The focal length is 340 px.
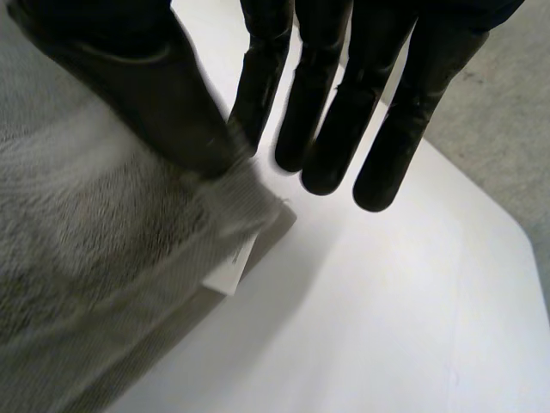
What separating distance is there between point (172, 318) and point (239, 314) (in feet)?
0.113

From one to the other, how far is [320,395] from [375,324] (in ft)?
0.224

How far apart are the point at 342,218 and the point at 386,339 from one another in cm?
9.3

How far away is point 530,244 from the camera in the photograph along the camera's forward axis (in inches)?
19.67

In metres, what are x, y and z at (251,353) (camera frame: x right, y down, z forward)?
(-0.010, 0.071, 0.161)

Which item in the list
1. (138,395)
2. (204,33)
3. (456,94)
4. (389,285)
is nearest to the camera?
(138,395)

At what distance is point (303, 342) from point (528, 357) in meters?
0.250

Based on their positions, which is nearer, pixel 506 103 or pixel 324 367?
pixel 324 367

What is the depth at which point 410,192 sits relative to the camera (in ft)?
1.219

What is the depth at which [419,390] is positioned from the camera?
20.3 centimetres

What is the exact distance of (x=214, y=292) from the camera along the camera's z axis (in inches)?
6.64

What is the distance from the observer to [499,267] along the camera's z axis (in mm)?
383

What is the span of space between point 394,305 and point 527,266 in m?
0.314

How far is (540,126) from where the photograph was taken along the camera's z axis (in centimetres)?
47.5

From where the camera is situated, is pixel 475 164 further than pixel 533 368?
Yes

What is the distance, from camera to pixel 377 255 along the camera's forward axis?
0.261 meters

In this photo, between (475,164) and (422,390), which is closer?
(422,390)

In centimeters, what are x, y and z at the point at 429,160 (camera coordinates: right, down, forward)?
(22.8, -6.3, 48.8)

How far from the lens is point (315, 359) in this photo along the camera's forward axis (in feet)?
0.581

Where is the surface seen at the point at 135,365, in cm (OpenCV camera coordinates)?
(-5.4, 6.4, 13.3)

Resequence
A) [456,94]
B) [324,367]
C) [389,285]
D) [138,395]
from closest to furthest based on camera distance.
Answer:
[138,395] < [324,367] < [389,285] < [456,94]

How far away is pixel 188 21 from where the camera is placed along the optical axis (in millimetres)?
388

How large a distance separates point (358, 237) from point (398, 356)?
0.088 m
